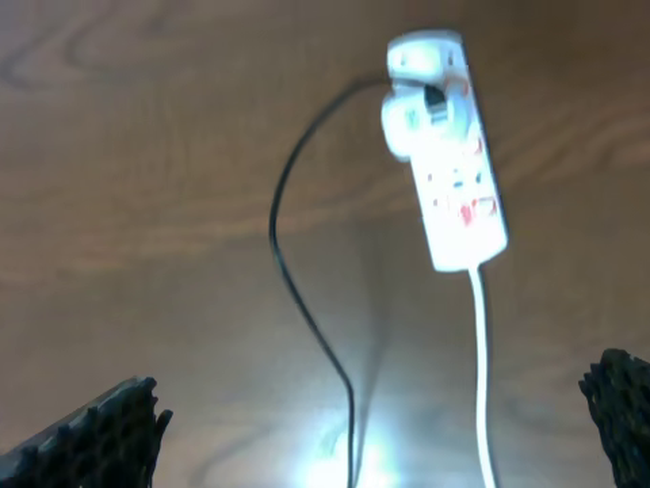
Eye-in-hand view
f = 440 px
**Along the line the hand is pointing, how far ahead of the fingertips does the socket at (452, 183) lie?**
29.4 cm

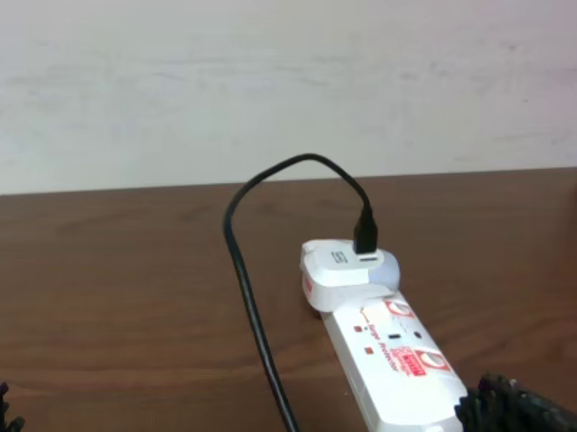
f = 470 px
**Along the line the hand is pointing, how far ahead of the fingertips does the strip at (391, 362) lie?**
17.2 cm

